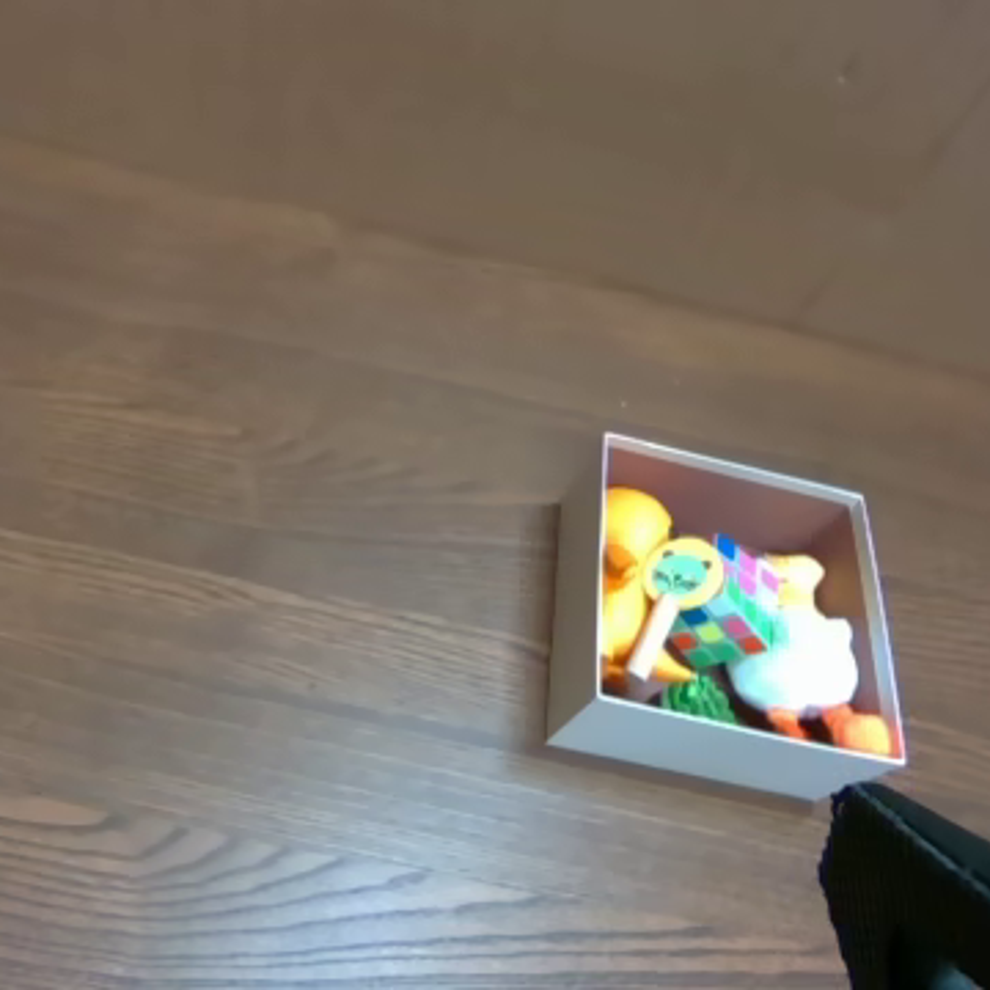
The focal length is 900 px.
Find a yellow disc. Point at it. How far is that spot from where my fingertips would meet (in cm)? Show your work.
Where the fingertips would meet: pixel (389, 813), depth ≈ 9.5 cm
Yellow disc: pixel (683, 565), depth ≈ 57.0 cm
Ahead = object depth − fingertip depth = 57.0 − 9.5 = 47.5 cm
Right of the fingertips ≈ 18.3 cm
Down from the fingertips ≈ 0.9 cm
Straight-line distance = √(ahead² + right² + down²) = √(47.5² + 18.3² + 0.9²) = 50.9 cm
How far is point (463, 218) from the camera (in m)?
0.780
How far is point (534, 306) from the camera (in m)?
0.783
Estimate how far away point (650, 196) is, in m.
0.736
